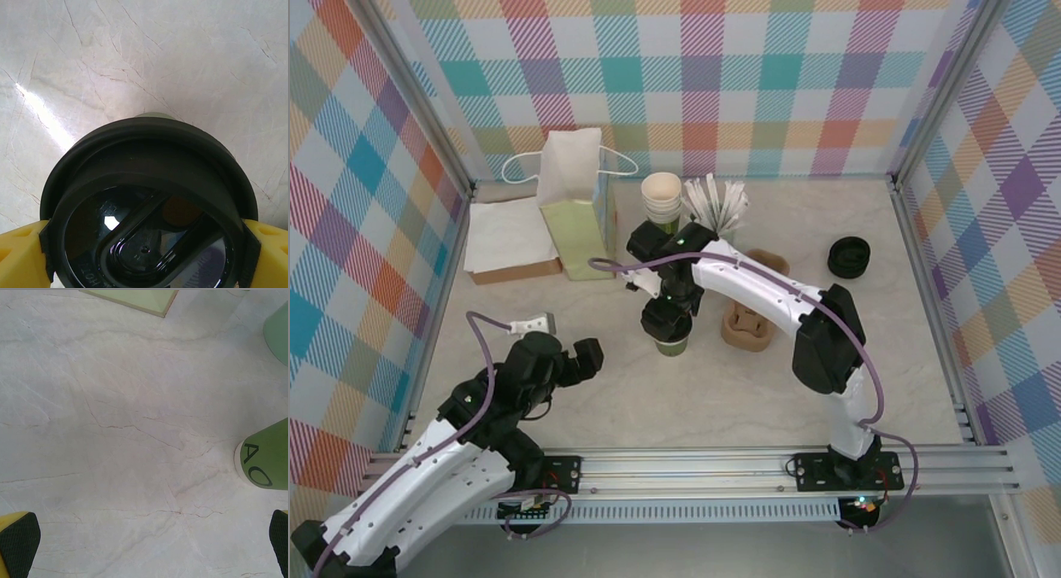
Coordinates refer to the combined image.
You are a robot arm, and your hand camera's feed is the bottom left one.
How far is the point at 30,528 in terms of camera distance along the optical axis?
0.291 feet

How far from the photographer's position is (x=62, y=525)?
20.4 centimetres

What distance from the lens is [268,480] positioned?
240 mm

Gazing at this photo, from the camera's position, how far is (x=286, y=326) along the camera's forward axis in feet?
1.101

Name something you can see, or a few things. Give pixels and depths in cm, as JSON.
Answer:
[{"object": "cup", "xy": [281, 461], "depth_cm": 21.1}]

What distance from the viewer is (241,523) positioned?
0.261 meters

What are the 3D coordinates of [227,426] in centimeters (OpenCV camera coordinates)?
(10.6, -0.9, 29.3)

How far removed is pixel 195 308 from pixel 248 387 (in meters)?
0.136

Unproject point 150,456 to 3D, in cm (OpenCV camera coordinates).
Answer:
(0.7, 2.4, 24.9)

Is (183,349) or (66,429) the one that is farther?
(183,349)

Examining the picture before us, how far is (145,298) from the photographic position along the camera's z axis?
28.2 cm

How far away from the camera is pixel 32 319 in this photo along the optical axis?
24.9cm

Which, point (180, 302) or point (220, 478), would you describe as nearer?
point (220, 478)

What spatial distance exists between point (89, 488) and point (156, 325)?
0.219 meters

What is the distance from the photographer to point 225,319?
0.349 m

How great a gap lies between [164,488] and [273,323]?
12.28 inches

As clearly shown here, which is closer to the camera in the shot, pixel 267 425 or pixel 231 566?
pixel 231 566

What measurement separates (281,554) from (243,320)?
37.2cm
